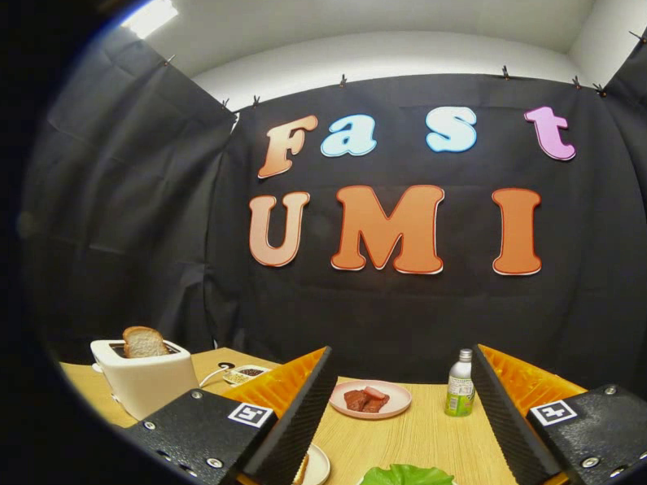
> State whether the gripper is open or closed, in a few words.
It is open.
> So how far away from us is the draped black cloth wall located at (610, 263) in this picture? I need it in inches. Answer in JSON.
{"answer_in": 19.2}
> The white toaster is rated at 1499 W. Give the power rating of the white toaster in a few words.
1499 W
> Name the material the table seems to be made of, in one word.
Wood
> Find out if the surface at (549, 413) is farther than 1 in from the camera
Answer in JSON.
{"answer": true}
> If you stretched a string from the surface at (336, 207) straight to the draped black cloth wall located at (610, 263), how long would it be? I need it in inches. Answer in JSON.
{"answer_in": 40.3}
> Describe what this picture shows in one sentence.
A two-fingered gripper faces a table with a white toaster holding bread, a pink plate of food, a small bottle and something leafy and green, in front of a black cloth with colourful letters on it.
